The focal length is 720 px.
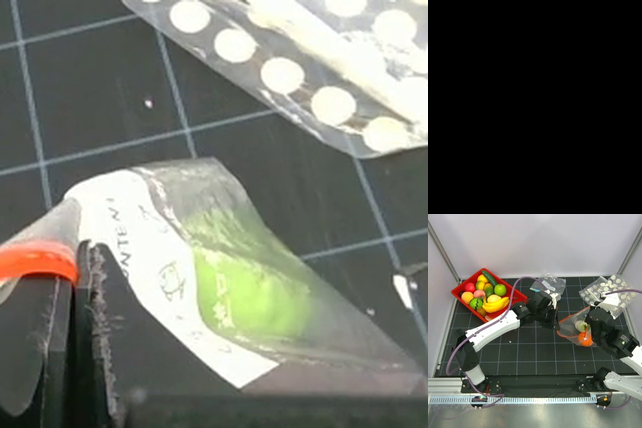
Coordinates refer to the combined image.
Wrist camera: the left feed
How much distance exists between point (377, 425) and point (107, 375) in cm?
4.8

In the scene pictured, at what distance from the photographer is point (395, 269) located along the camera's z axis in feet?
1.57

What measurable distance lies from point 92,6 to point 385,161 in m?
0.24

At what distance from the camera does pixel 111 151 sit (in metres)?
0.50

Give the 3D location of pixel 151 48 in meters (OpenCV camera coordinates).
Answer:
(-0.047, -0.124, 0.534)

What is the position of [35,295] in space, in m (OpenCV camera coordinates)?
(-0.027, 0.012, 0.107)

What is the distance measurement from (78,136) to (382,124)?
209 mm

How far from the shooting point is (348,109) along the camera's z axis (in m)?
0.52

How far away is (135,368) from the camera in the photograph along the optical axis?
8.3 centimetres

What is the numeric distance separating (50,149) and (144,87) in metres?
0.08

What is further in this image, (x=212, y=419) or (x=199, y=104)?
(x=199, y=104)

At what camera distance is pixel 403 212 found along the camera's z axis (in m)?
0.49

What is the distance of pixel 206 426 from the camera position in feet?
0.11

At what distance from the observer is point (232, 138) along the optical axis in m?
0.51

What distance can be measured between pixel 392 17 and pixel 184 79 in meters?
0.15

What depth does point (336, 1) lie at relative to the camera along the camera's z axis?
1.778ft

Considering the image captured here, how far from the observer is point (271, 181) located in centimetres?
49.6

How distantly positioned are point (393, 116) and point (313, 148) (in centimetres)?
5.9

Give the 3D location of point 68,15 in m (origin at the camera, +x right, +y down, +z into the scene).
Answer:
(-0.112, -0.154, 0.543)
